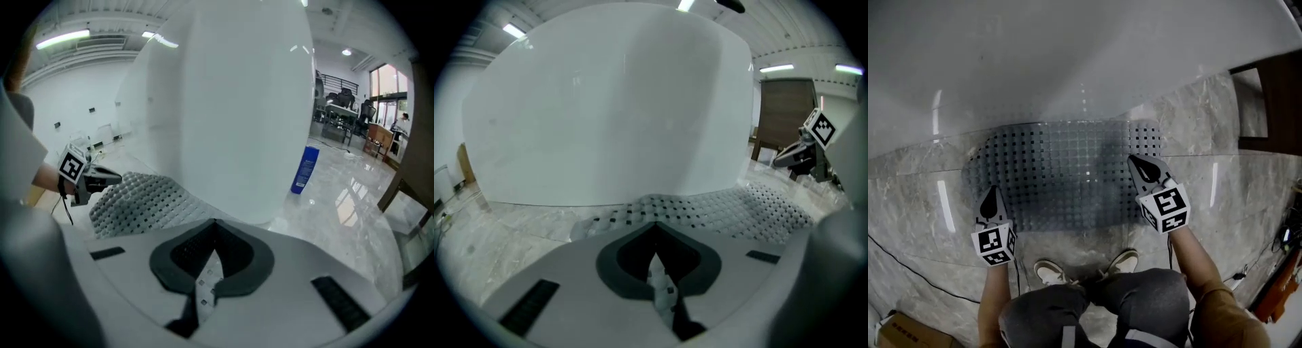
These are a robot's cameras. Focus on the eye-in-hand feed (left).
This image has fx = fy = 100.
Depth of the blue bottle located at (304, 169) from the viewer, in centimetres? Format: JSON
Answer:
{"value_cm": 27.3}
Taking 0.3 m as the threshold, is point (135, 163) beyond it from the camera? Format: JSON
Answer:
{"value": true}
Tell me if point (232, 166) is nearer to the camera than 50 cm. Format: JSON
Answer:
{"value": true}
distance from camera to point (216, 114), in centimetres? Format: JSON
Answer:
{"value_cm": 19.9}
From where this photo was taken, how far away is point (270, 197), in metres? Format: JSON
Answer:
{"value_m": 0.222}
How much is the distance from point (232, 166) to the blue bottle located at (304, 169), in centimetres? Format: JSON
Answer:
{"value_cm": 25.3}
